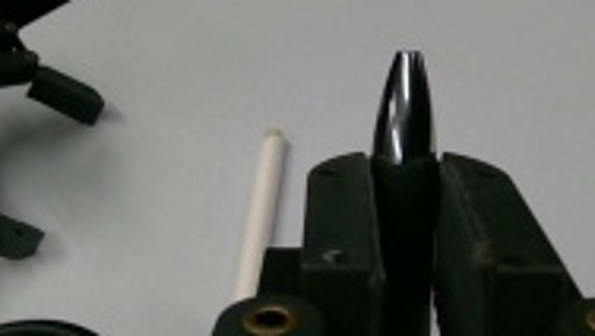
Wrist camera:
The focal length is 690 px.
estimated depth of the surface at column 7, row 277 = 13.6 inches.
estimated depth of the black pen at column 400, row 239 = 4.0 inches.
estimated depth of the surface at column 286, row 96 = 15.2 inches.
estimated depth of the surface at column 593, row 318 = 2.7 inches.
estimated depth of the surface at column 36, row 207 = 14.7 inches.
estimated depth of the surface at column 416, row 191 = 3.9 inches.
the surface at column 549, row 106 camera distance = 13.2 inches.
